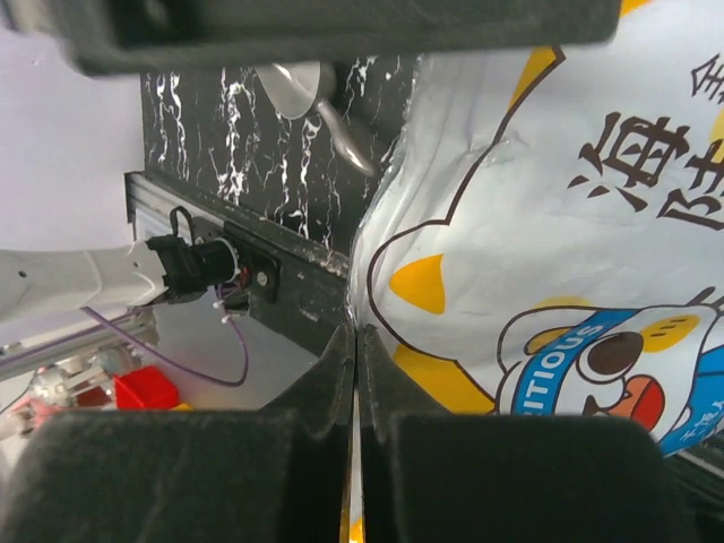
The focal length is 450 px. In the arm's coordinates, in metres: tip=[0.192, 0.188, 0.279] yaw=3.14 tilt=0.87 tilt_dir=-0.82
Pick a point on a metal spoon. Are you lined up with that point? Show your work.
Metal spoon: at (300, 87)
Spot straight below the gripper: (574, 229)
Error right in the picture ≈ -0.287 m
Error up in the picture ≈ 0.126 m
Picture right, in the arm's axes = (cos(yaw), sin(yaw)) = (cos(3.14), sin(3.14)) = (-1.000, 0.002)
Picture up, in the arm's axes = (-sin(yaw), cos(yaw)) = (-0.002, -1.000)
Move = error right * picture right + error up * picture up = -0.287 * (-1.000, 0.002) + 0.126 * (-0.002, -1.000) = (0.287, -0.127) m
Target = tip + move = (0.192, 0.188) + (0.287, -0.127) = (0.479, 0.061) m
Length of the move = sqrt(0.287^2 + (-0.127)^2) = 0.314 m
Lined up (within 0.02 m)? 0.314 >= 0.02, so no
